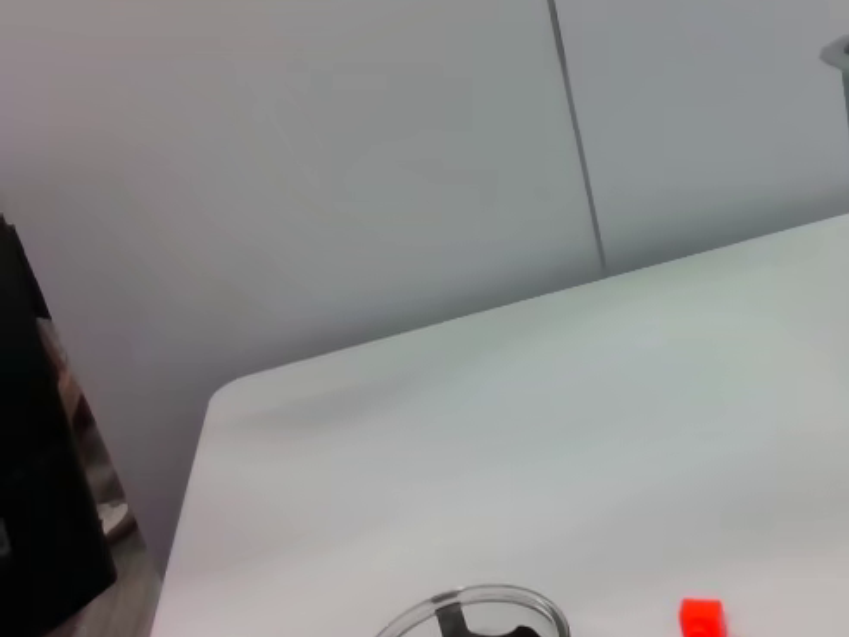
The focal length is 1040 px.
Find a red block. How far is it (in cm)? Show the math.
Pixel: (699, 613)
Edges: (680, 624), (725, 624)
Size in pixels = 725 - 680 = 45 px
Physical size ≈ 1.7 cm
Depth = focal length · physical size / size in pixels = 1040 · 1.7 / 45 = 39.3 cm
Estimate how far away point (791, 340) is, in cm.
63.2
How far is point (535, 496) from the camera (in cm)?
53.3
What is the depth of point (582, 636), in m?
0.43
